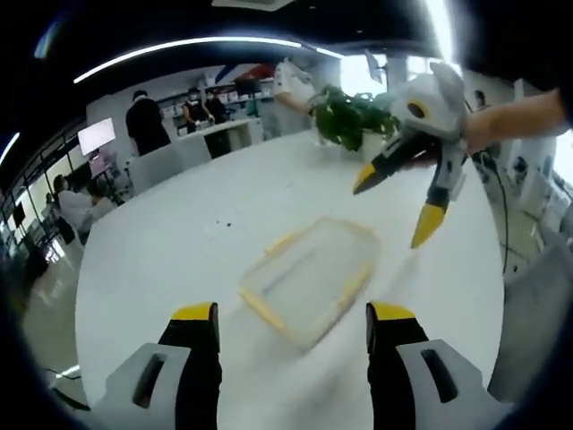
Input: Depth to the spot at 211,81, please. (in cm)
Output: 372.0 cm.
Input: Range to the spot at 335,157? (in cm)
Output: Looks like 74.7 cm.
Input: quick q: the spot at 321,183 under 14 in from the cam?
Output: nope
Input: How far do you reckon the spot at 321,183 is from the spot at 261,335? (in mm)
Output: That's roughly 441 mm.
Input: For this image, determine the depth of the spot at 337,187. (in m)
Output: The spot at 337,187 sits about 0.521 m away.
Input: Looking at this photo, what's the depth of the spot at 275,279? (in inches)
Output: Its depth is about 11.3 in.
